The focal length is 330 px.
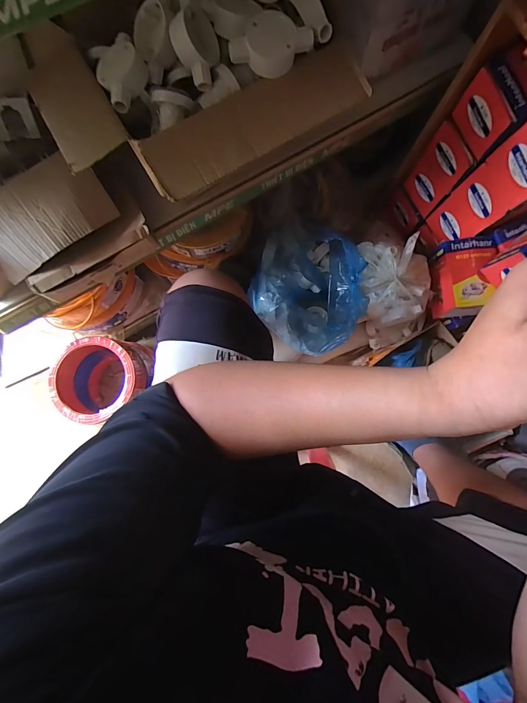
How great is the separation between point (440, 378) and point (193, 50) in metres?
0.51

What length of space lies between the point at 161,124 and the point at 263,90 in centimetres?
14.6

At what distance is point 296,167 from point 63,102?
1.440ft

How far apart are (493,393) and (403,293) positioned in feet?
2.29

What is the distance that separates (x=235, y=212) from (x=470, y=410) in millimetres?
675

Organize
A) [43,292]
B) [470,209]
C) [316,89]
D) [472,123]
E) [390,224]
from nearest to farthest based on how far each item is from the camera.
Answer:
[316,89], [43,292], [472,123], [470,209], [390,224]

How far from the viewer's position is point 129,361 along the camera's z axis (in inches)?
30.16

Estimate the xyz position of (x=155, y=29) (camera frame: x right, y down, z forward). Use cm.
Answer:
(-14.7, -43.8, 44.9)

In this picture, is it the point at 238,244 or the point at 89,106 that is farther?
the point at 238,244

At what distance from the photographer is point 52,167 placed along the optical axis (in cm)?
50.9

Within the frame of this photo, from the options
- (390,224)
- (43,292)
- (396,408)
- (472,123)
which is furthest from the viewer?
(390,224)

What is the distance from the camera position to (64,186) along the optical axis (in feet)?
1.71

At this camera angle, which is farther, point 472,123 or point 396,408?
point 472,123

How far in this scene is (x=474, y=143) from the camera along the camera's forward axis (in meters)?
0.68

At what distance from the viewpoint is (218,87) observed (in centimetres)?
45.0

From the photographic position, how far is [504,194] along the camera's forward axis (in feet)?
2.19

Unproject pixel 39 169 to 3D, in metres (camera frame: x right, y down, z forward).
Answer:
(-0.342, -0.279, 0.506)

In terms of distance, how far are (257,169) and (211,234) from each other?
16.5 centimetres

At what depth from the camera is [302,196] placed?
854 mm

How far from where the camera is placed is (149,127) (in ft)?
1.55

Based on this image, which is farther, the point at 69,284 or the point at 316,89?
the point at 69,284

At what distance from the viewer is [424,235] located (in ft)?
3.09

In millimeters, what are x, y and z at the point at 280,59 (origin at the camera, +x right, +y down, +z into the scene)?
(22, -376, 426)
